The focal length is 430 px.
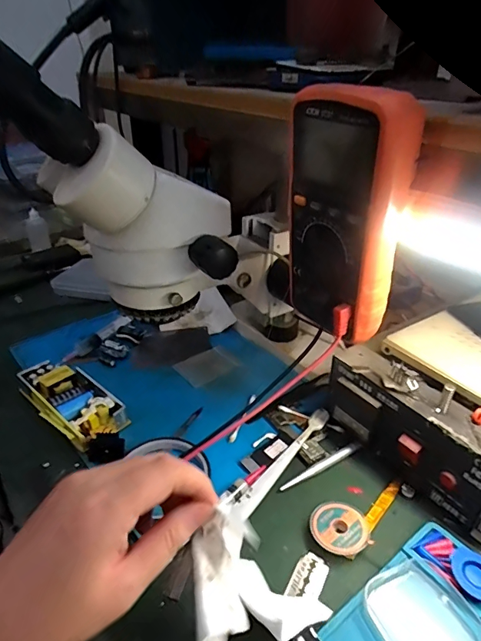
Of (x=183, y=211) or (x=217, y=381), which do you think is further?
(x=217, y=381)

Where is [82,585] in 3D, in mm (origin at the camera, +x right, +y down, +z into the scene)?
(-76, 128, 210)

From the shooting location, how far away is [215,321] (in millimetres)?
596

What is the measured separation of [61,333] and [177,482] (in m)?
0.403

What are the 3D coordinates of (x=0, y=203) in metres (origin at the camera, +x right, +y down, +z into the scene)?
(-0.505, -0.246, 0.912)

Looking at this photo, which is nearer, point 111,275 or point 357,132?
point 357,132

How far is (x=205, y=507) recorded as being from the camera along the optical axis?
0.252 m

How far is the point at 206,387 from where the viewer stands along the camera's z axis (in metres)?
0.494

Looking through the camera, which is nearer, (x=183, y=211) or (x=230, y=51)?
(x=183, y=211)

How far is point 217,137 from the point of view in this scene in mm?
869

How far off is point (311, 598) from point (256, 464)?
119 millimetres

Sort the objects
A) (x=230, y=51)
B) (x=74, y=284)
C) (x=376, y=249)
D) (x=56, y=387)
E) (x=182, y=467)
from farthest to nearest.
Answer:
(x=74, y=284)
(x=230, y=51)
(x=56, y=387)
(x=376, y=249)
(x=182, y=467)

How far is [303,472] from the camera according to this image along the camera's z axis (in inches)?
15.69

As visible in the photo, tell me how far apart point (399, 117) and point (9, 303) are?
24.02 inches

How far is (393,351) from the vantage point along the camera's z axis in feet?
1.316

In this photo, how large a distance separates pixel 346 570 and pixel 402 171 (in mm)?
290

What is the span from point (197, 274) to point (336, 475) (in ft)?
0.732

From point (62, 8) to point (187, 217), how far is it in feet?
3.271

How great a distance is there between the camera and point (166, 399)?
18.58 inches

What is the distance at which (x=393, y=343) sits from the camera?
1.318 feet

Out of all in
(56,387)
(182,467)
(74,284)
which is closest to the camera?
(182,467)

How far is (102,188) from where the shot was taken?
313 millimetres

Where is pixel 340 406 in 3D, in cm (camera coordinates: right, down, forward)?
(9.8, 8.4, 42.7)
